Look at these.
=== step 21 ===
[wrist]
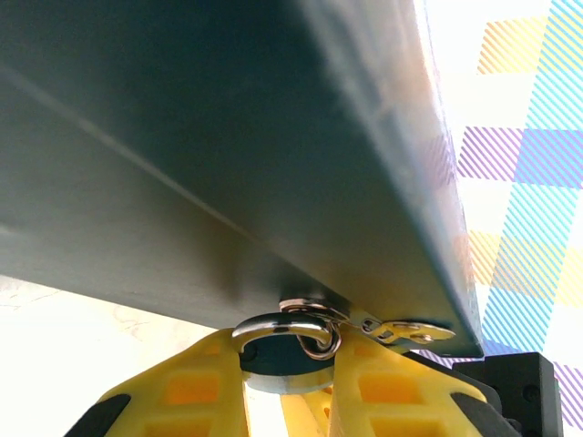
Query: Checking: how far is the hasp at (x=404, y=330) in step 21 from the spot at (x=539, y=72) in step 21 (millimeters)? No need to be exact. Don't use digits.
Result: six hundred fifty-four millimetres
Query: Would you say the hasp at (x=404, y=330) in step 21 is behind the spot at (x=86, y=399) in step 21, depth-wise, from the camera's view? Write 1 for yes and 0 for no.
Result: 0
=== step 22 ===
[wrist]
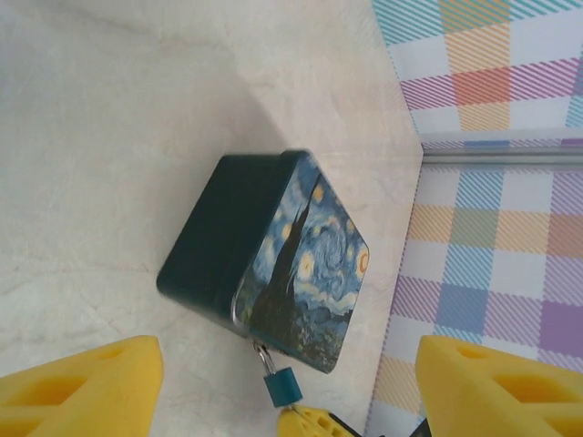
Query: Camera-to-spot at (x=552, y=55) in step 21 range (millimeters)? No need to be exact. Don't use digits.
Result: five hundred fifty millimetres
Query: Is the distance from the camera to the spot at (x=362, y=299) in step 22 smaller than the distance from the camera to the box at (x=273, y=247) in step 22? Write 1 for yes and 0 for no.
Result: 0
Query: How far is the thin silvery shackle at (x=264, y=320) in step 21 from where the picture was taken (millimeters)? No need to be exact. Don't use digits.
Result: seventy-six millimetres
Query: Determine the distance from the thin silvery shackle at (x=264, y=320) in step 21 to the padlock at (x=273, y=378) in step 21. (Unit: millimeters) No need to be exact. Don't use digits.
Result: twelve millimetres
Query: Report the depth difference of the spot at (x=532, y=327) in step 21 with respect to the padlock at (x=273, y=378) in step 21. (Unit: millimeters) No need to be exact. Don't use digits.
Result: four hundred eighty-eight millimetres
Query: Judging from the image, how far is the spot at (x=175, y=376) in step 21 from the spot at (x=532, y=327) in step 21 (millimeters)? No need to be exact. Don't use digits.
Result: six hundred fifty-one millimetres
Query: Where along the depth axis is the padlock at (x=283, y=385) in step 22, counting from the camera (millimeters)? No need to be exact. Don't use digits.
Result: two hundred sixty-eight millimetres
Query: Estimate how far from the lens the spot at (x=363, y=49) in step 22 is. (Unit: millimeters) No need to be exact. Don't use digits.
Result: four hundred ninety-eight millimetres
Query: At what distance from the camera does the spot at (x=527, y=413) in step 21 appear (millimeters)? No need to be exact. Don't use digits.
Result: one hundred thirty millimetres
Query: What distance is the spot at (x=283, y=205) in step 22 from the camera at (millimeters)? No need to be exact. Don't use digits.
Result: two hundred thirty-four millimetres
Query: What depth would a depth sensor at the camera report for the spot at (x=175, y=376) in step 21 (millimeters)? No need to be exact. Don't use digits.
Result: sixty-eight millimetres
